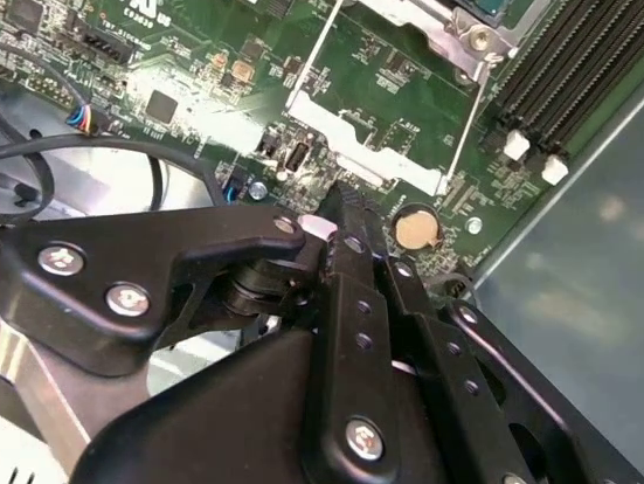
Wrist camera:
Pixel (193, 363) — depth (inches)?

5.9in

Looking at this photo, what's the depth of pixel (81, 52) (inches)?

7.0in

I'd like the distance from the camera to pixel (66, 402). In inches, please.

2.4in

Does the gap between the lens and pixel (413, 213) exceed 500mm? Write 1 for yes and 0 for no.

0

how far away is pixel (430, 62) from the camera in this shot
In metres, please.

0.180m

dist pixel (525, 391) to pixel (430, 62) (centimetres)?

13.0cm

